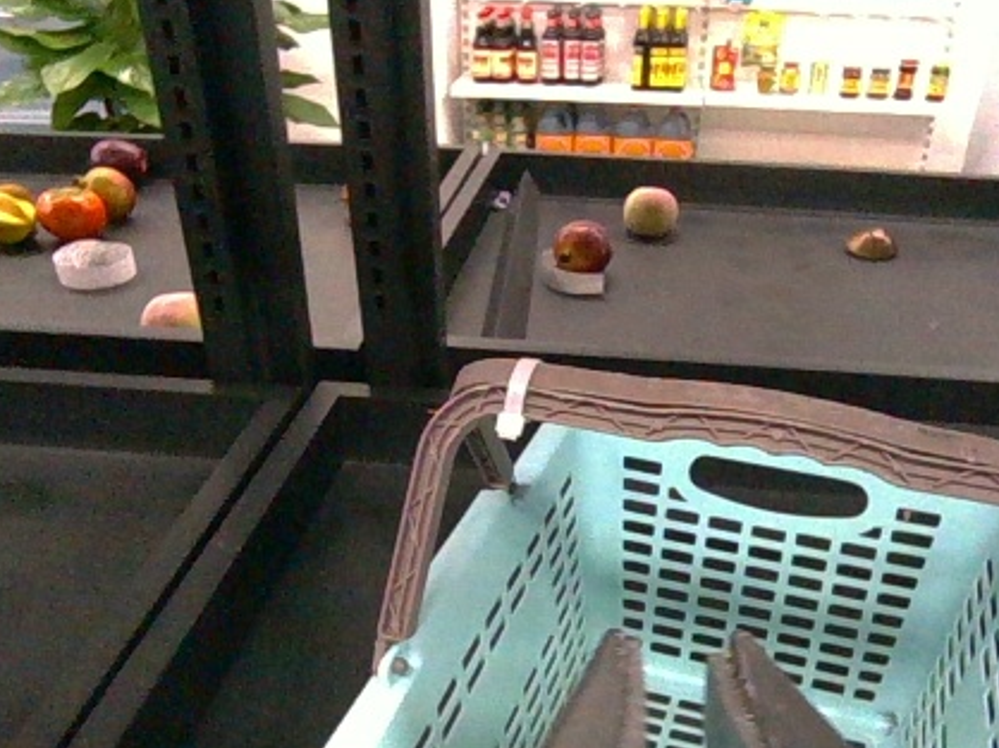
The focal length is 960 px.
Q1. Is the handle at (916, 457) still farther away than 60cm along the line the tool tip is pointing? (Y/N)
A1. N.

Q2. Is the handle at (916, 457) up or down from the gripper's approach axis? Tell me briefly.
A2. It's down in the gripper's frame.

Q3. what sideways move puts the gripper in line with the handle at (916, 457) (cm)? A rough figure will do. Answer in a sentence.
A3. To be in line with the handle at (916, 457), the fingertips should slide 11cm to the right.

